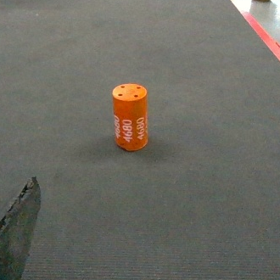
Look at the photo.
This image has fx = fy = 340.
The estimated depth of the orange cap at [131, 117] from the camera is 425 mm.
The physical width of the orange cap at [131, 117] comes out to 42 mm.
The maximum extent of the orange cap at [131, 117] is roughly 89 mm.
